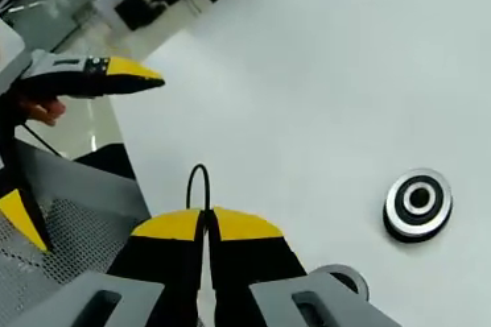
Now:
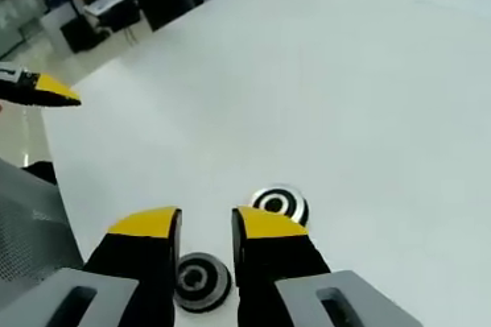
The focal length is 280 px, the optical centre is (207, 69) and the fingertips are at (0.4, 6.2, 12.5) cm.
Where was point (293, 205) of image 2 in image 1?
[440, 196]
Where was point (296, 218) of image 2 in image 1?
[443, 212]
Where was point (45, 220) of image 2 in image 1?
[124, 220]
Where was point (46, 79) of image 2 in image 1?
[118, 62]
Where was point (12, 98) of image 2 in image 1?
[77, 92]
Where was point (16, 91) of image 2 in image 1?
[83, 81]
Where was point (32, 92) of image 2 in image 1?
[103, 80]
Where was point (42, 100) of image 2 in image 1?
[114, 89]
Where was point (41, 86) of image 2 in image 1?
[113, 70]
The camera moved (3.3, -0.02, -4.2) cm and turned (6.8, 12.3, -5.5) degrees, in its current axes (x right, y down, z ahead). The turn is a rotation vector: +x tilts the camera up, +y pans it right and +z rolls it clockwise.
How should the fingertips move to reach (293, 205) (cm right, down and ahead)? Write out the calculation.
In image 1: (440, 196)
Lens distortion: too large to triangulate
Depth ≈ 16.5 cm
Right of the camera ≈ 5.8 cm
Down from the camera ≈ 9.1 cm
From the fingertips = (right, down, depth) - fingertips = (5.8, 9.1, 16.5) - (0.4, 6.2, 12.5) = (5.4, 2.9, 4.0) cm
If I closed now, would that point be between the fingertips? no
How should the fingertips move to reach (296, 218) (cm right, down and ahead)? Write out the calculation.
In image 1: (443, 212)
Lens distortion: too large to triangulate
Depth ≈ 15.6 cm
Right of the camera ≈ 5.8 cm
Down from the camera ≈ 9.6 cm
From the fingertips = (right, down, depth) - fingertips = (5.8, 9.6, 15.6) - (0.4, 6.2, 12.5) = (5.4, 3.4, 3.1) cm
If I closed now, would that point be between the fingertips? no
